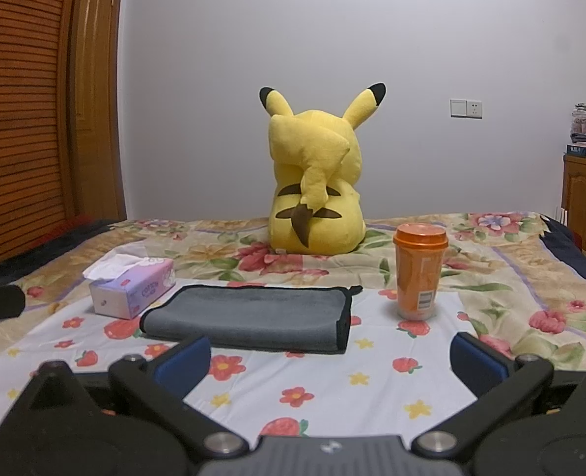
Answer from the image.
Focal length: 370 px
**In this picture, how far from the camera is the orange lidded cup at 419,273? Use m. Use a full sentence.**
The distance between the lens and the orange lidded cup at 419,273 is 0.488 meters.

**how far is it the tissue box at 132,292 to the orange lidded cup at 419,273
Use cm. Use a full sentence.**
As the crow flies, the tissue box at 132,292 to the orange lidded cup at 419,273 is 44.7 centimeters.

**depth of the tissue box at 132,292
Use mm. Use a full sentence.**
The tissue box at 132,292 appears at a camera distance of 548 millimeters.

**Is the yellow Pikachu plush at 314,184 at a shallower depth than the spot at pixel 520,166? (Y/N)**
Y

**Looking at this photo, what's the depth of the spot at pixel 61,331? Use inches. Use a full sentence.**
The spot at pixel 61,331 appears at a camera distance of 19.7 inches.

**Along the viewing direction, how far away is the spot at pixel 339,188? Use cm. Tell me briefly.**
The depth of the spot at pixel 339,188 is 88.4 centimeters.

